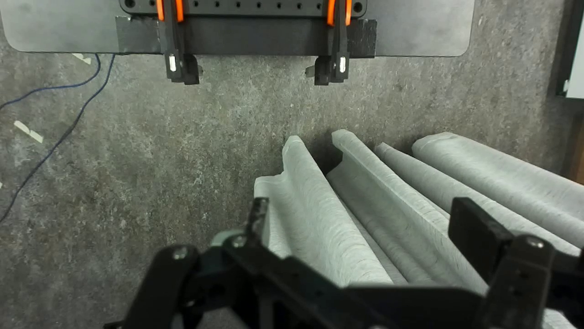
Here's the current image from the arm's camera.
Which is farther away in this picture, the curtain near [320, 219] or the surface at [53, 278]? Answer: The surface at [53, 278], by depth.
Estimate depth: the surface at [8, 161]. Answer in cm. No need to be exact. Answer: Roughly 131 centimeters from the viewpoint.
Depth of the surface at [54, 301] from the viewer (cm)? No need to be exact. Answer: 150 centimeters, roughly.
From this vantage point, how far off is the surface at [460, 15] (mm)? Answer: I'd estimate 460 millimeters.
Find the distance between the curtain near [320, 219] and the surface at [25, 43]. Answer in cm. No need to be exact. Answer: About 58 centimeters.
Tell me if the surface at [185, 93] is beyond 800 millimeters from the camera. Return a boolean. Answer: true
